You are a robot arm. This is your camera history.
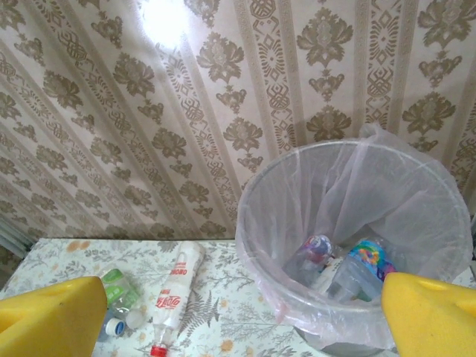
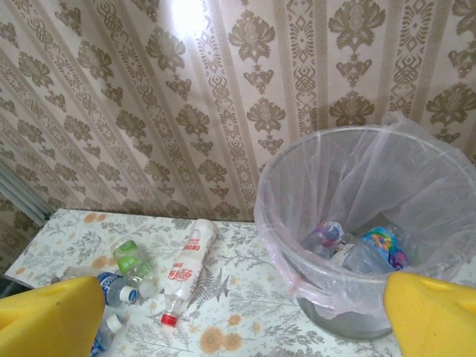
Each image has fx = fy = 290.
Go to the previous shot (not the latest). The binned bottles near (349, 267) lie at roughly 45.2 cm from the camera.
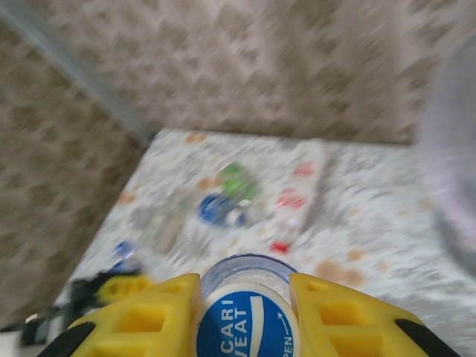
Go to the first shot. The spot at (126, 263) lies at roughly 73.7 cm from the camera.
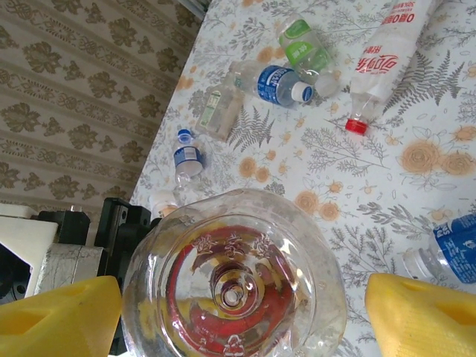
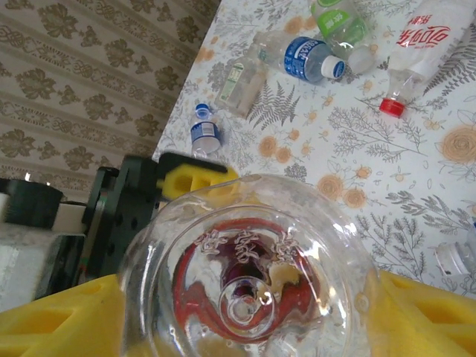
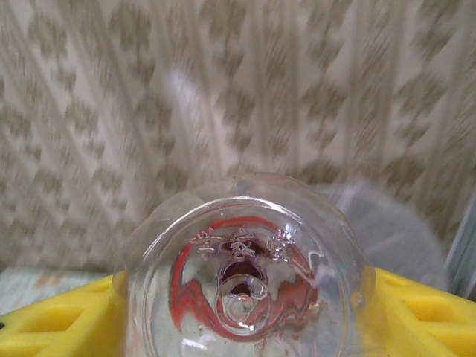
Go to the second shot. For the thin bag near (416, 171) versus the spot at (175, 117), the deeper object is the spot at (175, 117).
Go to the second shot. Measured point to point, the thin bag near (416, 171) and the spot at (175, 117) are 41.9 cm apart.
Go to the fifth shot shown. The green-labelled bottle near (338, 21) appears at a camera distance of 42.2 cm.
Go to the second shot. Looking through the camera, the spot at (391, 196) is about 48.3 cm away.
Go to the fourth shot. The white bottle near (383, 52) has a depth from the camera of 39.2 cm.
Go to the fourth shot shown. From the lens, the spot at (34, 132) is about 66.5 cm away.
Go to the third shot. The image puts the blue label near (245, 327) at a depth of 7.4 cm.
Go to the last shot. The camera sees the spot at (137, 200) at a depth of 61.6 cm.
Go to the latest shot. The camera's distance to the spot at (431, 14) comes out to 37.6 cm.
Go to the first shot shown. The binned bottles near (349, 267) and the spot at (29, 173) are 70.6 cm apart.
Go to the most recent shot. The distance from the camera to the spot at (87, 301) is 7.0 cm.
